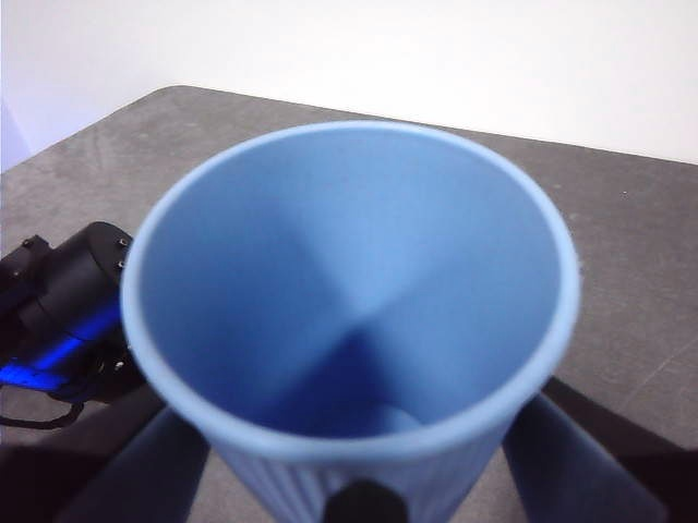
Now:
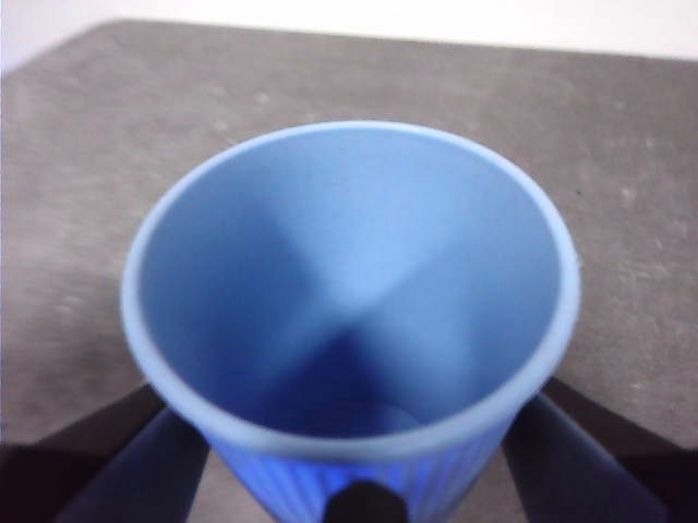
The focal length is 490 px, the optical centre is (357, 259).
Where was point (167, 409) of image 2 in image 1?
on the gripper
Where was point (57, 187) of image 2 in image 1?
[138, 221]
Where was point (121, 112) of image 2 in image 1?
[184, 166]
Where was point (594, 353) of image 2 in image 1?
hidden
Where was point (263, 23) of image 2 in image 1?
[295, 100]
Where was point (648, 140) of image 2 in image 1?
[572, 213]
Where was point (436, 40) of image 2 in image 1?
[428, 124]
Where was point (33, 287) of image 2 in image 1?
hidden
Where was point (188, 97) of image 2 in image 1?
hidden
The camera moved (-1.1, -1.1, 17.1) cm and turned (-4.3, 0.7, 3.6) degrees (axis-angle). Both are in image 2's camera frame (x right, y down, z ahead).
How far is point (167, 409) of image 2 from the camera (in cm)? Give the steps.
Match in image 1: it moves with the camera, so can't triangulate
Depth by eye ≈ 9.6 cm
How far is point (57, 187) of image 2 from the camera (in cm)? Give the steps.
Match in image 1: (138, 221)
Lens distortion: small
With the camera's turn undone = (138, 221) rotated by (4.3, -0.7, -3.6) degrees = (126, 198)
Parallax in x = 126 - 57 = 69 px
Pixels from centre = 126 - 357 = -231 px
Depth = (focal length * move right - pixels from centre * move ahead) / parallax = (490 * (-1.1) - (-231) * 17.1) / 69 = (-539 - (-3950.1)) / 69 = 3411.1 / 69 = 49.4 cm
